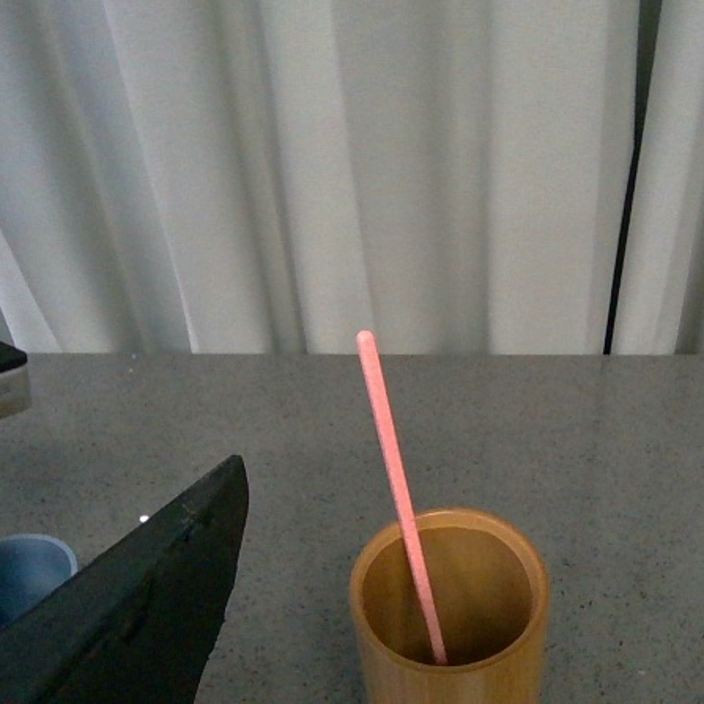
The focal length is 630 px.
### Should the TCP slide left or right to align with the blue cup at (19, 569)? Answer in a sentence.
The blue cup at (19, 569) is positioned to the gripper's left.

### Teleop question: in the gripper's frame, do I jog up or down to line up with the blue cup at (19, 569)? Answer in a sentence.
For pointing at the blue cup at (19, 569), the required vertical shift in gripper coordinates is down.

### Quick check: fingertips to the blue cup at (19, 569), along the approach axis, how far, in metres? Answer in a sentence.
Along where the gripper points, the separation between its tips and the blue cup at (19, 569) is 0.130 m.

